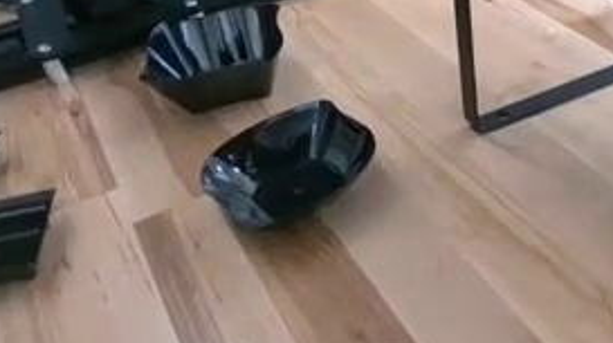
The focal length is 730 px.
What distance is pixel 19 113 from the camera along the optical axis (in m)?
0.559

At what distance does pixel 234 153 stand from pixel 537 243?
166 mm

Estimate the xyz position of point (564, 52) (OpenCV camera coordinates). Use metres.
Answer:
(0.171, -0.080, 0.470)

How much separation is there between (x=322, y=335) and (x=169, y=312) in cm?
7.9

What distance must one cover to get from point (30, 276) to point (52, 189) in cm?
5.5

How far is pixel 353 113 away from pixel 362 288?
6.12 inches

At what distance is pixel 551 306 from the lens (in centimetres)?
30.0

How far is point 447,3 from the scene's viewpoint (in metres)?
0.564

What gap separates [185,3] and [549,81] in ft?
0.938

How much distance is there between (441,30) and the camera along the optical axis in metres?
0.530

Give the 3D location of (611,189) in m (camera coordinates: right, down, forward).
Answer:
(0.156, 0.008, 0.352)

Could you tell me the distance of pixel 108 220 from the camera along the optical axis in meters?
0.429

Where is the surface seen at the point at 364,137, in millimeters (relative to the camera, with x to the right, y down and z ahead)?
(33, -18, 398)

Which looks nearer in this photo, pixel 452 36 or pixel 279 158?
pixel 279 158

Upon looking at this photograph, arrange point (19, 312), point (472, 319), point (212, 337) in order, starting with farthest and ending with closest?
point (19, 312), point (212, 337), point (472, 319)

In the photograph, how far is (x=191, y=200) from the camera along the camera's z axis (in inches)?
16.80

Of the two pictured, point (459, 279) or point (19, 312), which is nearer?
point (459, 279)

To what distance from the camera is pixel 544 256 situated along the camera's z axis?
32.6 centimetres

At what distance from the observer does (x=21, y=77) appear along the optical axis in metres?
0.591

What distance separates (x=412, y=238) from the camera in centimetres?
35.7

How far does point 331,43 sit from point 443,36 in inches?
3.22

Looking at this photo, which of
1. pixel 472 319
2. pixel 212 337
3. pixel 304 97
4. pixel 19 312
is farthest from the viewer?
pixel 304 97

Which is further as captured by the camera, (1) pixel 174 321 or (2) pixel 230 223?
(2) pixel 230 223
